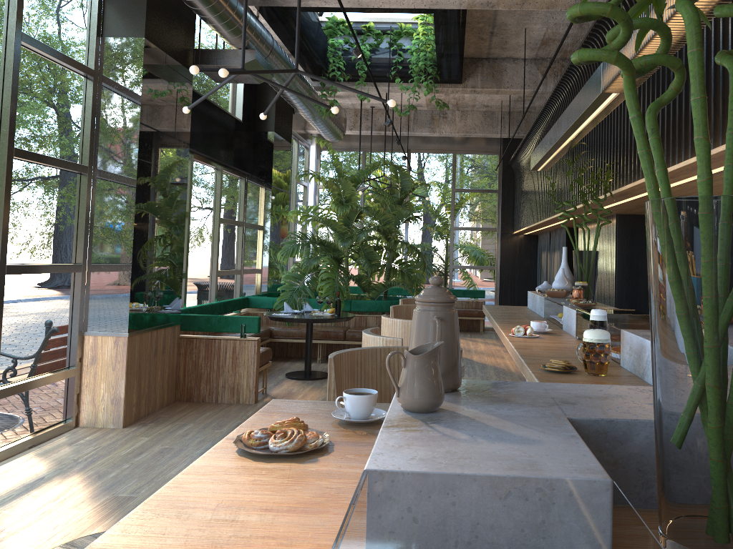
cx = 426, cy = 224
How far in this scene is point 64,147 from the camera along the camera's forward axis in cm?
505

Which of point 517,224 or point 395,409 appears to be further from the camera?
point 517,224

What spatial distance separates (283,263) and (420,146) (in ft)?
15.1

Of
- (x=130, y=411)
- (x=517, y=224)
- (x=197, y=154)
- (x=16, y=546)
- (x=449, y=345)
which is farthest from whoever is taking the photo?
(x=517, y=224)

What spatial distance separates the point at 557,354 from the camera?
2.89m

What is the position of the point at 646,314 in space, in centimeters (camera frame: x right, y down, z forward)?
(109, 45, 315)

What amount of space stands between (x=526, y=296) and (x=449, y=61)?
20.6 ft

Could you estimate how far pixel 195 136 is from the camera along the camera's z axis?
724 centimetres

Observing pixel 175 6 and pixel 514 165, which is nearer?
pixel 175 6

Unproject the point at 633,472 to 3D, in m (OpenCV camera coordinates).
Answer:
(0.36, 0.43, 1.10)

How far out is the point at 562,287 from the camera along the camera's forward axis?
16.0 ft

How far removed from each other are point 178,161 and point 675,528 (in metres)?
6.01

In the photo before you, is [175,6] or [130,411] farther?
[175,6]

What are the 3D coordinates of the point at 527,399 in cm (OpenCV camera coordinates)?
(20, 35, 125)

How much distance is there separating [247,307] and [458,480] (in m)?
8.77

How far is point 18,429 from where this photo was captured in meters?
4.61

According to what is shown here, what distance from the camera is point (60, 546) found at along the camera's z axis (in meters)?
1.64

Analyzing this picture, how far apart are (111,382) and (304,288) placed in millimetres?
4038

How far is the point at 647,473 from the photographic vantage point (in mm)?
1103

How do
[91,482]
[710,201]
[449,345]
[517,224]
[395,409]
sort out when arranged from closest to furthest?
[710,201]
[395,409]
[449,345]
[91,482]
[517,224]

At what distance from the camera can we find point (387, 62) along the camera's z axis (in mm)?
9032

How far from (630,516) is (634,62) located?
2.29ft

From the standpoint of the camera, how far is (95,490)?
12.7ft
